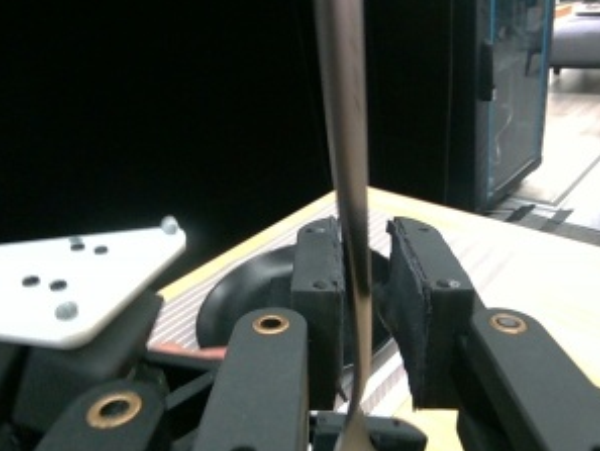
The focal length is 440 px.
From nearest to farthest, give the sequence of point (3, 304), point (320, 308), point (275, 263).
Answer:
point (320, 308) < point (3, 304) < point (275, 263)

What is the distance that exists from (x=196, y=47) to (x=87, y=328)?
1187 mm

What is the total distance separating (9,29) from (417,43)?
1054 mm

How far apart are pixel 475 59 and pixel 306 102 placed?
0.55 m

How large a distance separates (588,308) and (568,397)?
0.41m

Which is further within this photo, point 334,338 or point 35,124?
point 35,124

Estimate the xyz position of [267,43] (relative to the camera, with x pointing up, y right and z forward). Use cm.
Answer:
(53.8, -9.3, 130.9)

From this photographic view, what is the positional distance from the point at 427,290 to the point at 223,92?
126.2 cm

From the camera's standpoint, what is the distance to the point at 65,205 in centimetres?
105.3

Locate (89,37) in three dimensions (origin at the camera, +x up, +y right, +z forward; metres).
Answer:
(0.418, -0.466, 1.004)

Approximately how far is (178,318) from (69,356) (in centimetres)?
39.6

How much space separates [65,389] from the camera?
11.0 cm

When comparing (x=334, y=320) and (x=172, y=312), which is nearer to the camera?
(x=334, y=320)

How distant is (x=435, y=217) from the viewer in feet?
1.88

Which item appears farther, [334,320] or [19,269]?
[19,269]

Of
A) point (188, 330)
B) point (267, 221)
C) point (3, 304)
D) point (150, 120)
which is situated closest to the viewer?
point (3, 304)

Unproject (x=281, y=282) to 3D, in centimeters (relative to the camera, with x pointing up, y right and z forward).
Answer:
(-6.4, -2.0, 49.8)

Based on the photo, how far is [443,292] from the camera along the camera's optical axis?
7.3 cm

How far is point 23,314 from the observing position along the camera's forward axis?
111 millimetres

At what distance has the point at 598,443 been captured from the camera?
0.05 m

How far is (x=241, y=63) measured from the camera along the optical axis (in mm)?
1270

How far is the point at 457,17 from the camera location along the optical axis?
1252 millimetres

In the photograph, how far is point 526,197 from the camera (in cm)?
184.0
